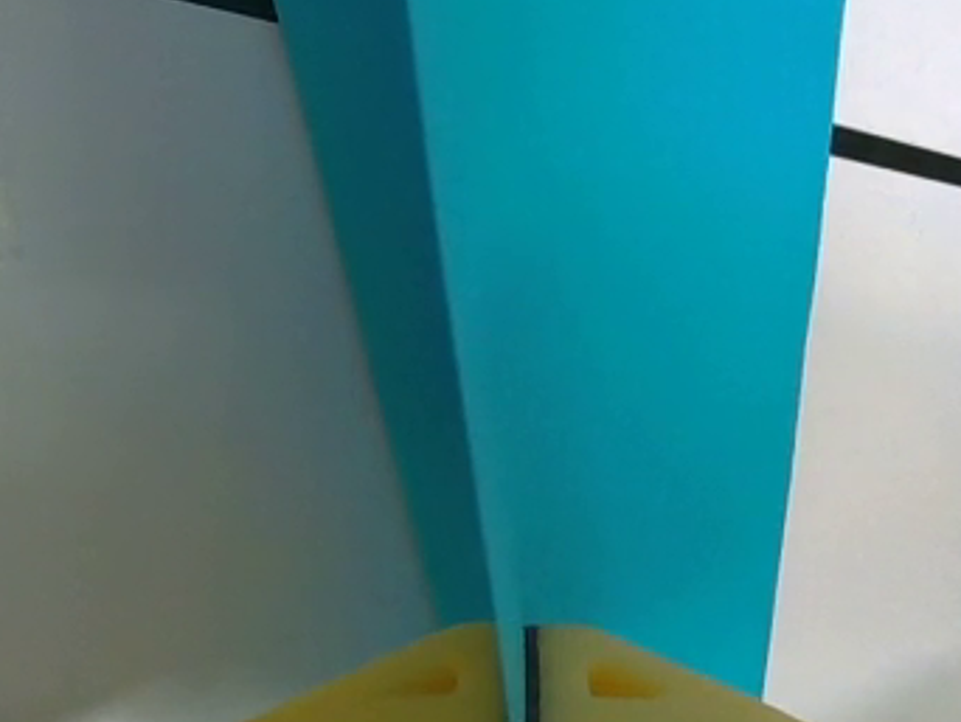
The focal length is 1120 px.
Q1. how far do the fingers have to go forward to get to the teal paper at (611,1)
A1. 49 mm

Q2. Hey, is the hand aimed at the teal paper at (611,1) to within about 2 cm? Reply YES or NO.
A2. NO

